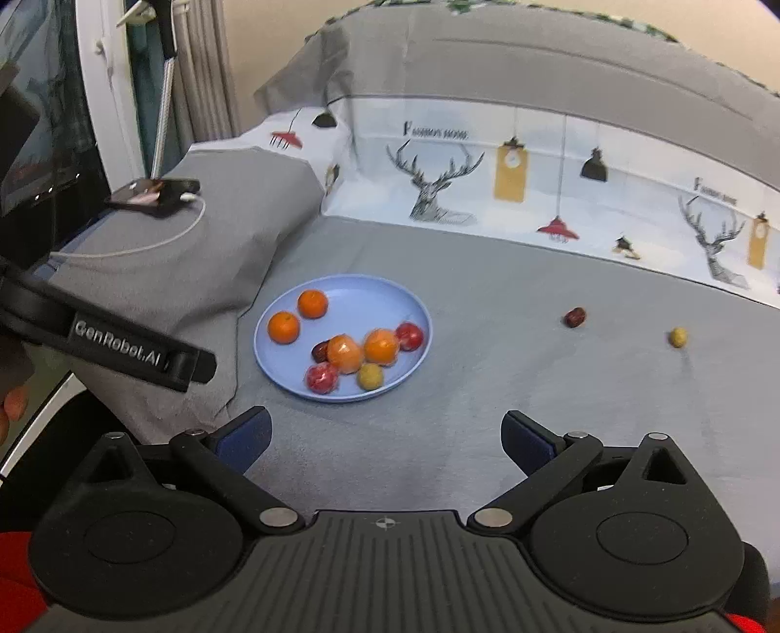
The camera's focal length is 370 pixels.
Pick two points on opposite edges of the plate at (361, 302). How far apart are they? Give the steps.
Real size ~ 19.4 cm
Edge pixels: (254, 338), (431, 338)
Size in pixels = 431 - 254 = 177 px
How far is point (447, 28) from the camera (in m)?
0.521
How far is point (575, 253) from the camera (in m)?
0.546
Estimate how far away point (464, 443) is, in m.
0.311
